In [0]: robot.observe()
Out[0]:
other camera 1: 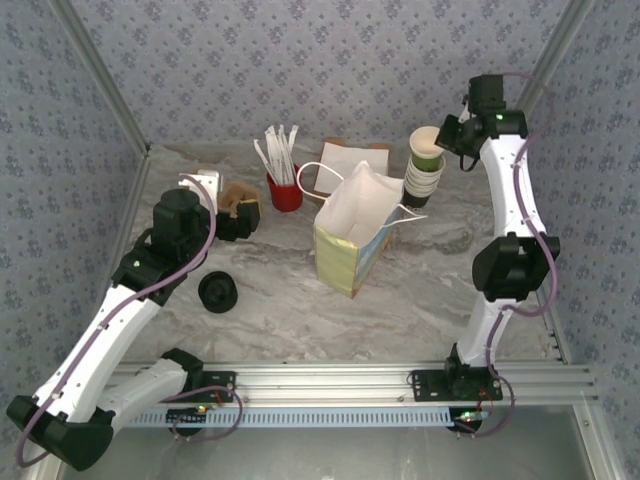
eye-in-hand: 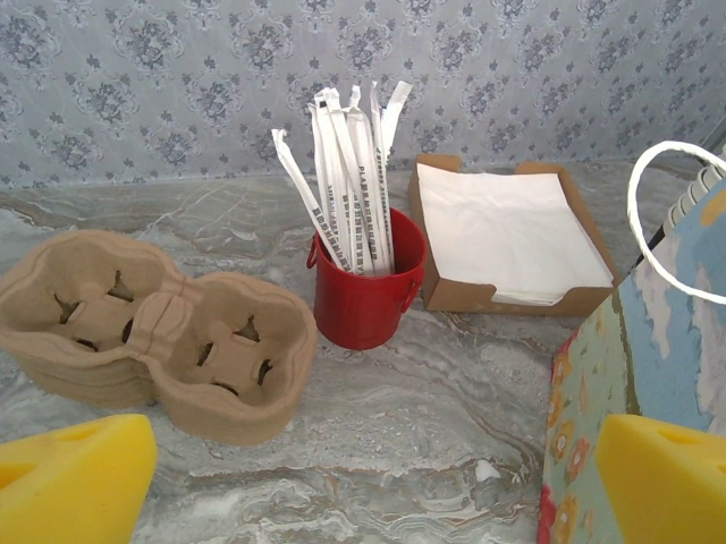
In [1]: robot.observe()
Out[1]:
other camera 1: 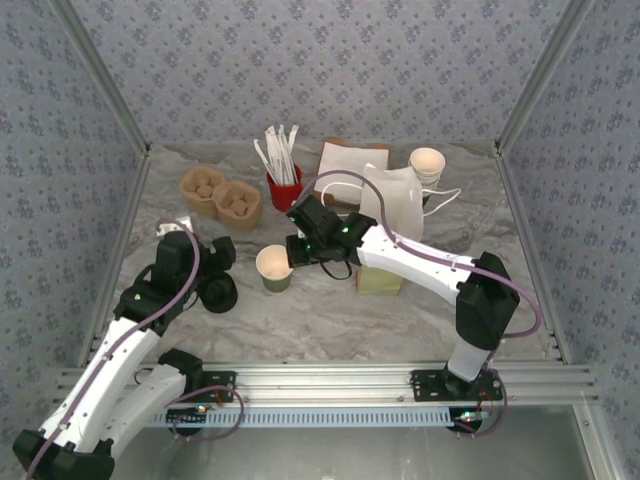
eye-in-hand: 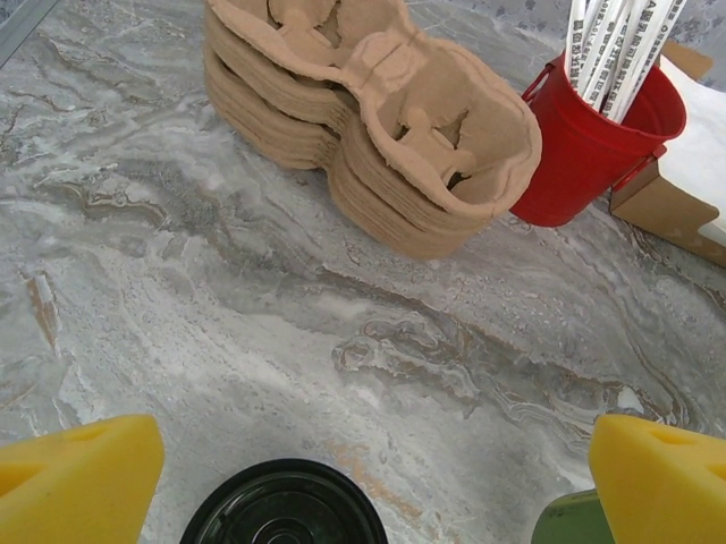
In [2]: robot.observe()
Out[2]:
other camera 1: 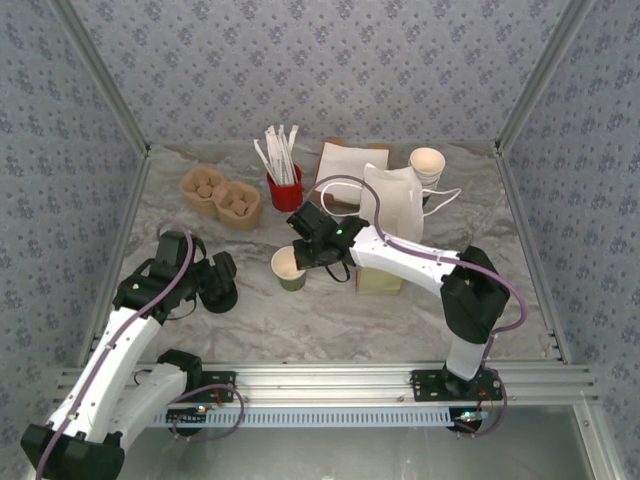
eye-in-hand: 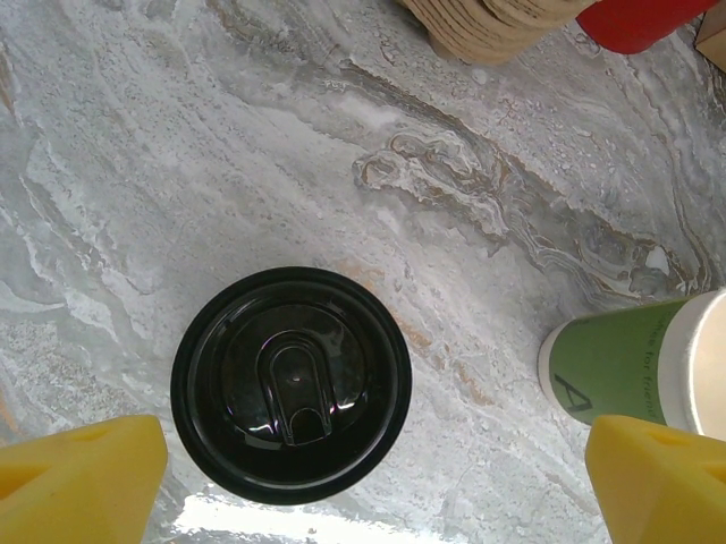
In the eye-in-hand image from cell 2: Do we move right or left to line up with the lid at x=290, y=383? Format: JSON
{"estimate": "left"}
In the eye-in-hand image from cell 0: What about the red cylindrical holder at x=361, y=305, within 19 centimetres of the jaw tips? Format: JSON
{"estimate": false}
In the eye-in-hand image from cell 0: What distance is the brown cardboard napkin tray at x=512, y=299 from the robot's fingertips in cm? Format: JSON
{"estimate_cm": 40.9}
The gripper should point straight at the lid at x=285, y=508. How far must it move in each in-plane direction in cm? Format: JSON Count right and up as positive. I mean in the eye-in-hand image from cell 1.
{"right_cm": -4.2, "up_cm": -12.1}
